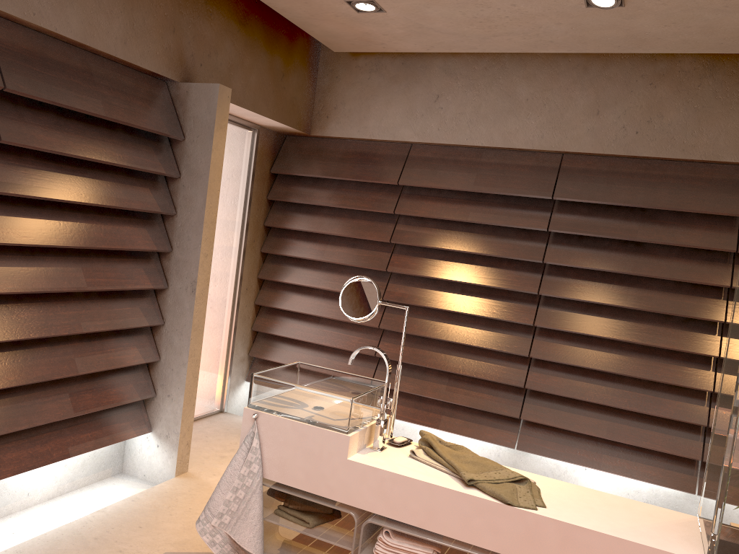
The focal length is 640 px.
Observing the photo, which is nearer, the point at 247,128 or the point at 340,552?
the point at 340,552

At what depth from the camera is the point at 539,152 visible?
3937 millimetres

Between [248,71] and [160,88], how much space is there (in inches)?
27.1

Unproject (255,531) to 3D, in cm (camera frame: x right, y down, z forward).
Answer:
(-39, 88, 220)

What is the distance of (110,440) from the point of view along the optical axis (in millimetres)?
3075

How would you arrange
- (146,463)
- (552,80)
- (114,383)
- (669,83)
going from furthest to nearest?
1. (552,80)
2. (669,83)
3. (146,463)
4. (114,383)

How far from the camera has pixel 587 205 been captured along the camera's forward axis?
12.4 feet

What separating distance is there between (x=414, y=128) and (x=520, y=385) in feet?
5.79

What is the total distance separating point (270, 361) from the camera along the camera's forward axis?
4.56 metres

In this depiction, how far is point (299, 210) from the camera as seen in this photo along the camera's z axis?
452cm

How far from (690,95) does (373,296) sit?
7.58 ft

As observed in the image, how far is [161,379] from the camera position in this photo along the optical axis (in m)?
3.31

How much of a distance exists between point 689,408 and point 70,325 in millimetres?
3172

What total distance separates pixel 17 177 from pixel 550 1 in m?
2.36

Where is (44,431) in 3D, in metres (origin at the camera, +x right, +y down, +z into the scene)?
(-1.42, 0.68, 2.79)

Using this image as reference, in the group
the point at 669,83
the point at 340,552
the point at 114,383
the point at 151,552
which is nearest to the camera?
the point at 340,552

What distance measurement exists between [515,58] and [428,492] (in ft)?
9.38

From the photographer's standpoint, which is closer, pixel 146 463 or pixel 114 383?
pixel 114 383

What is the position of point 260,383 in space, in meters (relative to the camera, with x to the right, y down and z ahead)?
(-0.39, 0.38, 2.27)

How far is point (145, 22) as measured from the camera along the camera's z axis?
299 cm

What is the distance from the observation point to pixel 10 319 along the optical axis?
253cm

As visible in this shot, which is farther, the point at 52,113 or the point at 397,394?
the point at 52,113

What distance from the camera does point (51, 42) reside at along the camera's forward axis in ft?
8.66
